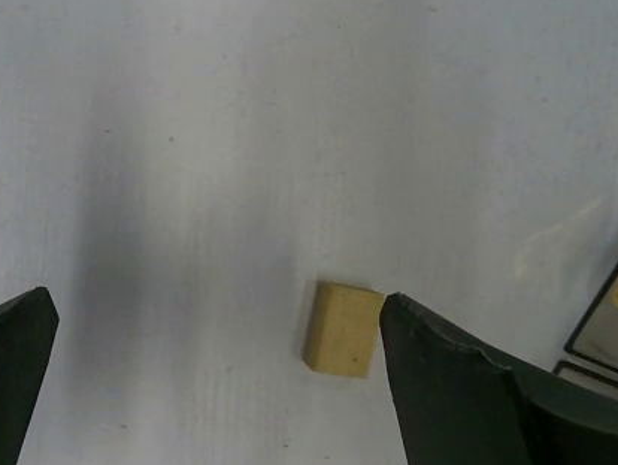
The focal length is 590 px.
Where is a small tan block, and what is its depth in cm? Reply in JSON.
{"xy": [344, 329], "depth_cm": 21.1}
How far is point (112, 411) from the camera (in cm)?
21.2
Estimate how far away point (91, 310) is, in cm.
20.7
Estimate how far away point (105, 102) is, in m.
0.20
